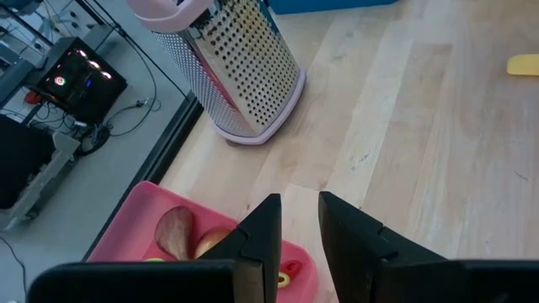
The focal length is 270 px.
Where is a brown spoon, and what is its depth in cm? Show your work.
Location: (174, 225)
Opposite edges: (170, 253), (176, 207)
Apparent size = sqrt((176 - 170)^2 + (253 - 207)^2) = 46 px
True size ≈ 6.1 cm
Depth = focal length * true size / apparent size = 270 * 6.1 / 46 = 35.8 cm
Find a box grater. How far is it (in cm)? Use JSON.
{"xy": [221, 41], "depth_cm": 28.0}
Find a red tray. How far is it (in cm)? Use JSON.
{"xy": [126, 244], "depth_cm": 38.3}
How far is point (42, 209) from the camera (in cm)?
203.3
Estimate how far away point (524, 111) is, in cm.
29.5
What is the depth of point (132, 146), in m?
1.999
